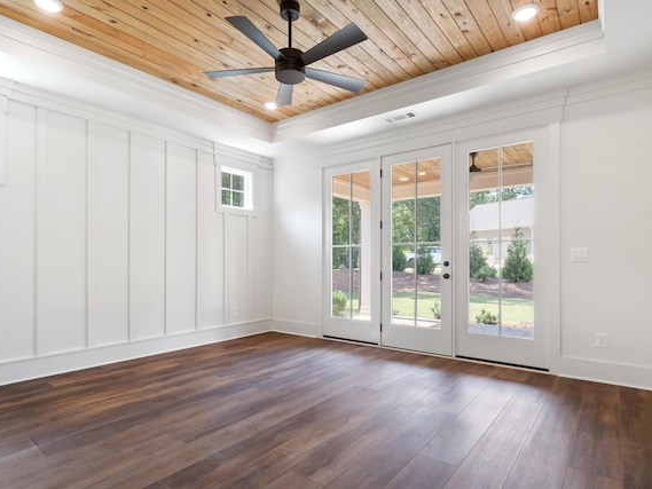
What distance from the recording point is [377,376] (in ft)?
11.6

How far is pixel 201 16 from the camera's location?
283 centimetres

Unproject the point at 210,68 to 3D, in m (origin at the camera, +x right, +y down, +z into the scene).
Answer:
(-1.09, -1.67, 3.62)

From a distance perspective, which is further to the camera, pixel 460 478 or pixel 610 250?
pixel 610 250

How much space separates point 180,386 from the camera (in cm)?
326

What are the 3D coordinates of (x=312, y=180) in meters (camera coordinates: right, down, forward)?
(-0.20, -0.91, 5.48)

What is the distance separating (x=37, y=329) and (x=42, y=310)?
167 mm

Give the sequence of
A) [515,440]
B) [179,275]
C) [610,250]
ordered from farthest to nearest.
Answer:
1. [179,275]
2. [610,250]
3. [515,440]

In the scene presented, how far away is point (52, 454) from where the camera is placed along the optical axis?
83.1 inches

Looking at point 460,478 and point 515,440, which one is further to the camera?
point 515,440

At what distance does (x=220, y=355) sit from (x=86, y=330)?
4.45 ft

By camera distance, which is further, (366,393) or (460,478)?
(366,393)

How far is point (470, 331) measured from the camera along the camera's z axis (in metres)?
4.06

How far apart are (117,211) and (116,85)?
4.21 feet

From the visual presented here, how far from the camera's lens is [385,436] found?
233cm

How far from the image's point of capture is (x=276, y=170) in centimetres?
588

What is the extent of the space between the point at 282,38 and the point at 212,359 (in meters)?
3.22

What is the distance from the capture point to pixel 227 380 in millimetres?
3417

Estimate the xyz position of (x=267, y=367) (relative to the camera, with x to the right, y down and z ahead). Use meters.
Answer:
(-0.59, 1.23, 3.86)

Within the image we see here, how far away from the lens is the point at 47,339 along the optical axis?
11.6ft

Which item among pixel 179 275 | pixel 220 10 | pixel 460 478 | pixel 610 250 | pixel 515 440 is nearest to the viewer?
pixel 460 478

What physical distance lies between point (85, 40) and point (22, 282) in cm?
215

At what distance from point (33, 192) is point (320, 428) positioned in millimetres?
3284
